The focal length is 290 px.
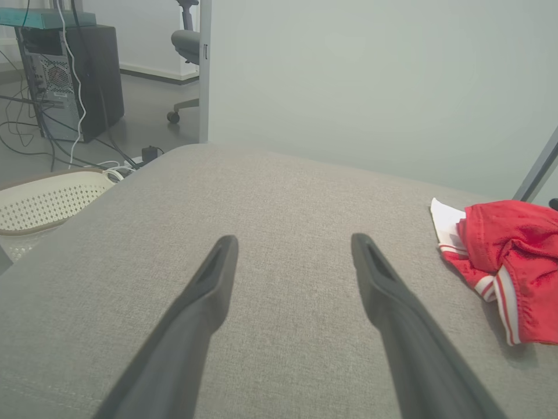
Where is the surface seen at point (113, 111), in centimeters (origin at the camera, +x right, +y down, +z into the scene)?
(-86.4, -51.3, 155.7)

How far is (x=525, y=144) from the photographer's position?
0.738m

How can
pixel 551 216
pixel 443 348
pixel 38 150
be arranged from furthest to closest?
pixel 38 150 > pixel 551 216 > pixel 443 348

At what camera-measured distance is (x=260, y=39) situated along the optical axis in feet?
2.450

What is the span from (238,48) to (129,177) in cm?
51.5

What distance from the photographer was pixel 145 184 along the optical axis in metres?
0.405

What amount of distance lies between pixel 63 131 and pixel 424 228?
1.475m

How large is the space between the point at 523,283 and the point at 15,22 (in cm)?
139.9

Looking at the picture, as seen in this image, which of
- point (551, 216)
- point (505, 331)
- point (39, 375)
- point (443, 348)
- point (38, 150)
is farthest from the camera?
point (38, 150)

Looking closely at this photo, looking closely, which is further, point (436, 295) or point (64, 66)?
point (64, 66)

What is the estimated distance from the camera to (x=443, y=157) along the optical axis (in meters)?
0.801

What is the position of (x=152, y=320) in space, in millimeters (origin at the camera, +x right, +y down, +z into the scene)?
(-101, 89, 230)

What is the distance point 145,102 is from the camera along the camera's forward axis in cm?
211.2

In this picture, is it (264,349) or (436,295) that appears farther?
(436,295)

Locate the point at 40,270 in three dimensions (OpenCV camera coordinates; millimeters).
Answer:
(-218, 56, 267)

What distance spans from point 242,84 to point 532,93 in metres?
0.762

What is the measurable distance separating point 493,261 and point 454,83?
615 millimetres

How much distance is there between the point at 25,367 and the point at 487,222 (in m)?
0.437

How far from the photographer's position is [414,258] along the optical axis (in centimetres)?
31.0

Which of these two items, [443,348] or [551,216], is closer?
[443,348]

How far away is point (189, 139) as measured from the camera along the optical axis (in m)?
1.645

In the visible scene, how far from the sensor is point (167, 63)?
2602 millimetres

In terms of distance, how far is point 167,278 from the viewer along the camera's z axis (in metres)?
0.261
